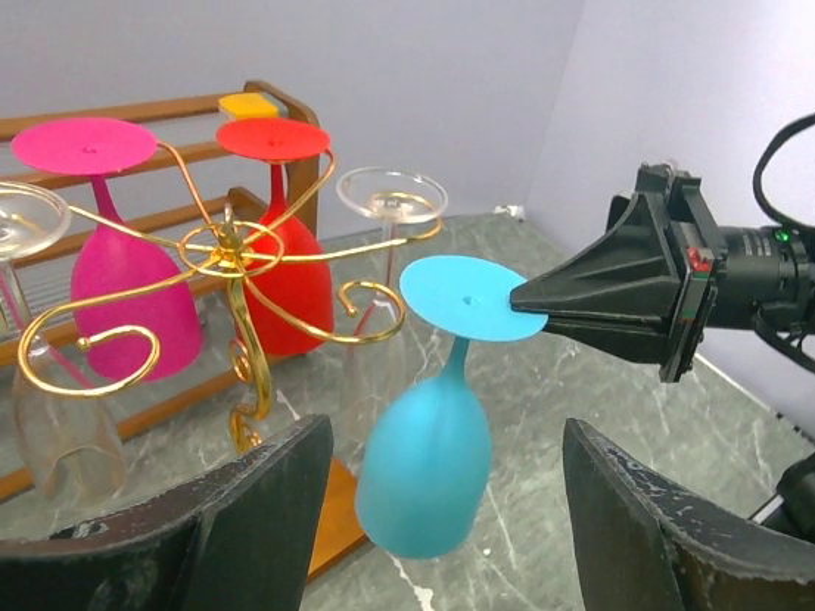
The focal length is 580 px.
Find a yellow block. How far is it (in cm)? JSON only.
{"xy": [240, 106], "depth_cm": 51.4}
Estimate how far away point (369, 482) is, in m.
0.342
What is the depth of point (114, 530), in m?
0.073
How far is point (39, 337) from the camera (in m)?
0.321
